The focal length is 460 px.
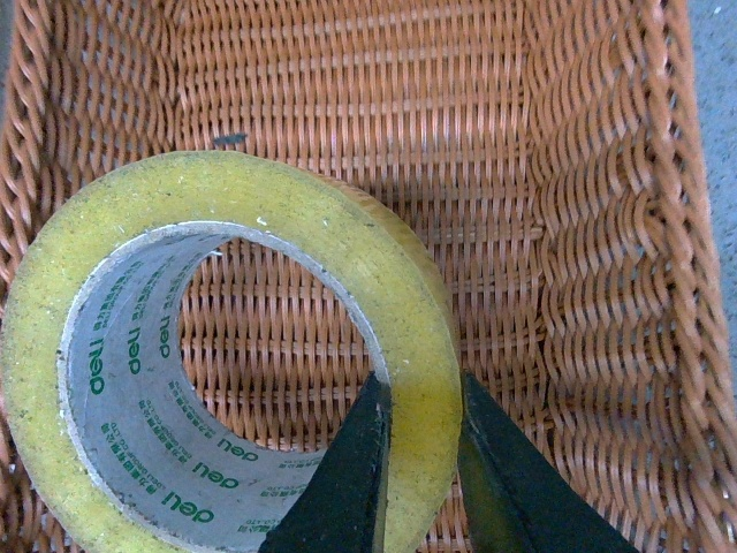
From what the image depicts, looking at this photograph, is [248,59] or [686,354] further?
[248,59]

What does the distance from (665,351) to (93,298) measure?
0.160 m

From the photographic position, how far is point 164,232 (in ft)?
0.303

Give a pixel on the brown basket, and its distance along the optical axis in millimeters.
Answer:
(599, 230), 166 millimeters

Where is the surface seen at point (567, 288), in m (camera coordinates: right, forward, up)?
(0.077, 0.179, -0.003)

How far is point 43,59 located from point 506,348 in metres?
0.213

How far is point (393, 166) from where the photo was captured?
20.5 centimetres

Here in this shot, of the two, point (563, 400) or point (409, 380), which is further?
point (563, 400)

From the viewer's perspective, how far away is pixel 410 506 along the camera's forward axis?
0.304ft

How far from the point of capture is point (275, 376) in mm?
197

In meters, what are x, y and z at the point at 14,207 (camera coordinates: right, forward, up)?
(-0.127, 0.163, 0.027)

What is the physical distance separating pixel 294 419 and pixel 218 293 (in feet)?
0.212

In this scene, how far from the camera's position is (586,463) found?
0.169m

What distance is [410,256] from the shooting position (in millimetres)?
90

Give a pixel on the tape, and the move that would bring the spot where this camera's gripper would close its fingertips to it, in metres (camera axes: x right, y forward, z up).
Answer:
(346, 242), offset (-0.012, -0.013, 0.030)

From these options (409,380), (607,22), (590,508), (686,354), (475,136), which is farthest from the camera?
(475,136)

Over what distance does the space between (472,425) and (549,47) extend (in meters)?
0.179

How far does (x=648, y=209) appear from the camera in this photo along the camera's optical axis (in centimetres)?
15.0

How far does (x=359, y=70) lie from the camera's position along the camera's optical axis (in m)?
0.214
